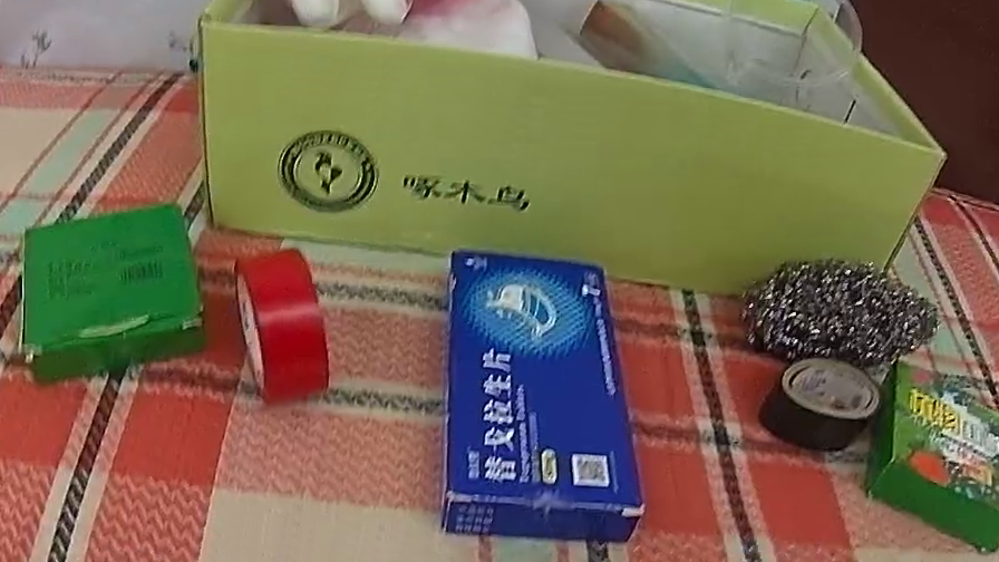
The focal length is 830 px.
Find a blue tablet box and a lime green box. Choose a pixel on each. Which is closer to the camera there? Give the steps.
Blue tablet box: at (542, 462), depth ≈ 23.5 cm
Lime green box: at (331, 135), depth ≈ 27.8 cm
Depths: 23.5 < 27.8
Closer: blue tablet box
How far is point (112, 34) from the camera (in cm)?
39.6
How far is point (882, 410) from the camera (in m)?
0.294
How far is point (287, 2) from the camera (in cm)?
28.9
